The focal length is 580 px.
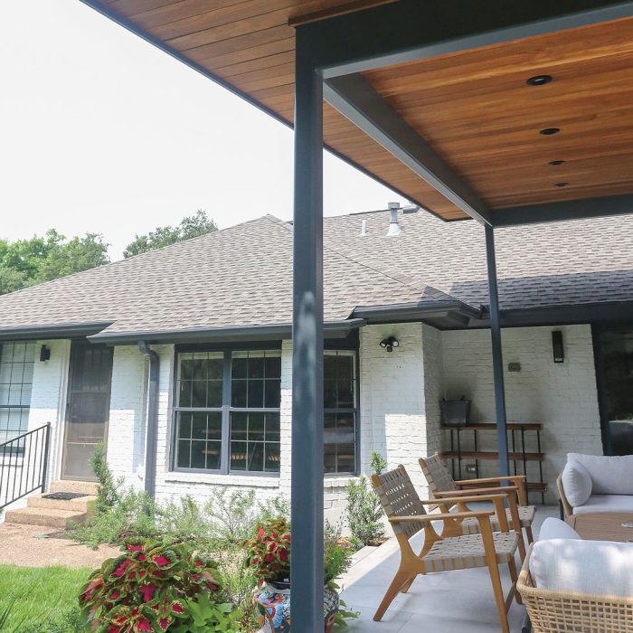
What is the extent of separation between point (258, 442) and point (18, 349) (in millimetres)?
5020

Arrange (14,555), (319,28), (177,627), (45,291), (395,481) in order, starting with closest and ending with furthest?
1. (177,627)
2. (319,28)
3. (395,481)
4. (14,555)
5. (45,291)

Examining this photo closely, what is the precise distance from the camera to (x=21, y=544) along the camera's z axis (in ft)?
23.4

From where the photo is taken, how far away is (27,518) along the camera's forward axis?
8.23 m

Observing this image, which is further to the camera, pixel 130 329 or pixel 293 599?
pixel 130 329

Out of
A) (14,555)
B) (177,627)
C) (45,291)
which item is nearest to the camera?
(177,627)

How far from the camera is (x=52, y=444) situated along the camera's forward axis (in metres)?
9.21

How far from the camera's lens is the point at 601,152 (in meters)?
4.82

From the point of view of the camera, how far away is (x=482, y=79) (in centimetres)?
356

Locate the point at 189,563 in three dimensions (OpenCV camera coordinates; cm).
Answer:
(-57, 111, 261)

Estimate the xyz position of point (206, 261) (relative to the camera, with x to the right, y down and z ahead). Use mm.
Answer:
(-2072, -1032, 10945)

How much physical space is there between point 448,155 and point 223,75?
7.13ft

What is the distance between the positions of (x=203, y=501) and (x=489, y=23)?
695cm

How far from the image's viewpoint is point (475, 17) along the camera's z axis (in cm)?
258

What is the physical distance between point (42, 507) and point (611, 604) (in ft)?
27.2

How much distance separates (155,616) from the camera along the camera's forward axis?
7.64 ft

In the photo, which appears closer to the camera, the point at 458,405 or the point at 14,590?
the point at 14,590

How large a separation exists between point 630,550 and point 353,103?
8.60 ft

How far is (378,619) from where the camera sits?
367cm

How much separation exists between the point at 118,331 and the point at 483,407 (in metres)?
5.43

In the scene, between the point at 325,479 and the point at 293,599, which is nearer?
the point at 293,599

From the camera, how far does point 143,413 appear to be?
28.6 feet

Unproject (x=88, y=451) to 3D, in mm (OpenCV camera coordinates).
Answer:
(-3632, 2151, 9234)
